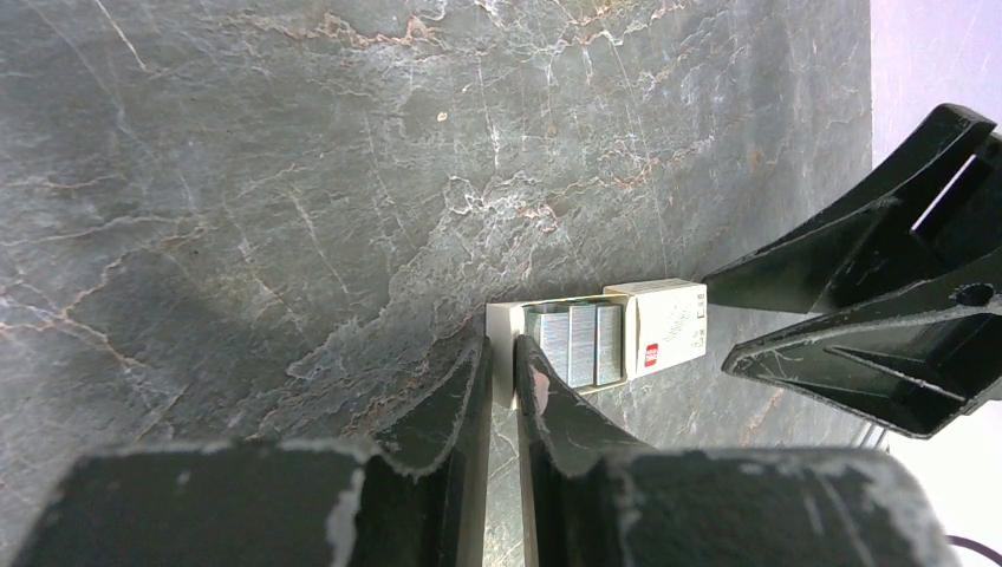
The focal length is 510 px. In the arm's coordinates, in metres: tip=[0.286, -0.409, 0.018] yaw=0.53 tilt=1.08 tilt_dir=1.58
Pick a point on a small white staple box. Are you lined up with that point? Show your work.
Small white staple box: at (662, 304)
Spot straight below the gripper: (485, 346)
Gap right in the picture ≈ 0.070 m
Gap up in the picture ≈ 0.011 m
Picture right, in the arm's axes = (cos(yaw), sin(yaw)) = (cos(0.53), sin(0.53)) = (0.863, 0.506)
Picture up, in the arm's axes = (-sin(yaw), cos(yaw)) = (-0.506, 0.863)
Move = gap right · picture right + gap up · picture up = 0.070 · (0.863, 0.506) + 0.011 · (-0.506, 0.863) = (0.055, 0.045) m
Target = tip + move = (0.286, -0.409) + (0.055, 0.045) = (0.341, -0.364) m
Distance to move = √(0.055² + 0.045²) = 0.071 m
Lined up (within 0.02 m)? 0.071 ≥ 0.02, so no
